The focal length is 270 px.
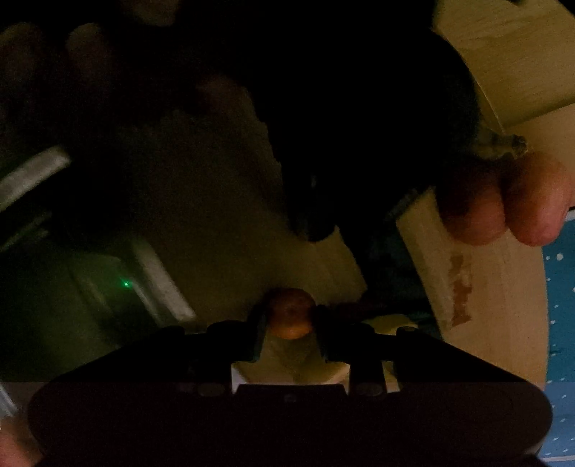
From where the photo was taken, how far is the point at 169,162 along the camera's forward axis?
160 millimetres

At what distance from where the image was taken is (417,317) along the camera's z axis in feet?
0.708

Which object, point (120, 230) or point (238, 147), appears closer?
point (120, 230)

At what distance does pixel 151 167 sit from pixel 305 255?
0.127 metres

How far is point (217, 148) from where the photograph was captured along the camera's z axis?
0.586ft

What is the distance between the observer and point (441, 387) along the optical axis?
2.04 inches

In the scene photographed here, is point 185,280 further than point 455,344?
No

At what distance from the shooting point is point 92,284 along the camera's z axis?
12.5 cm

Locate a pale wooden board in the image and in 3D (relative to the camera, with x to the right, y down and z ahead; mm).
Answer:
[495, 287], at (224, 43, 228)

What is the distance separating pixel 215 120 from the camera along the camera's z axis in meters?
0.180

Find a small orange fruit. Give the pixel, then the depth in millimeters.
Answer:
(290,317), 135 millimeters

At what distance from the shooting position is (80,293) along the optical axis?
120 millimetres

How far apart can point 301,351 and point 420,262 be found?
0.109 metres

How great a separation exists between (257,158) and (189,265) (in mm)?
94

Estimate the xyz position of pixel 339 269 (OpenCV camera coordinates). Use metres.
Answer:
(0.040, 0.018, 0.218)

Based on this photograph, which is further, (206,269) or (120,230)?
(206,269)

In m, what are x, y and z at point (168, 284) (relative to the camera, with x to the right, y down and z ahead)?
(-0.074, 0.022, 0.149)

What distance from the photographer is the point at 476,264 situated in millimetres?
216

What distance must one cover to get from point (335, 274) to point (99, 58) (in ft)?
0.889
